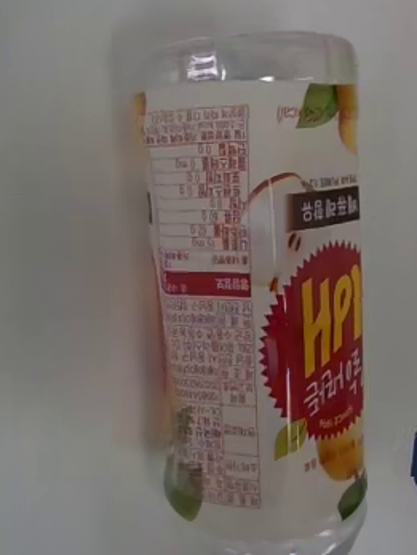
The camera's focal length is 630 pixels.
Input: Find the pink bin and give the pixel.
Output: No pink bin in view.
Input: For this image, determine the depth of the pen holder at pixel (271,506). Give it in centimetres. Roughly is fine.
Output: No pen holder in this image.
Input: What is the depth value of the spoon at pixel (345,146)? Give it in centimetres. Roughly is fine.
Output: No spoon visible.
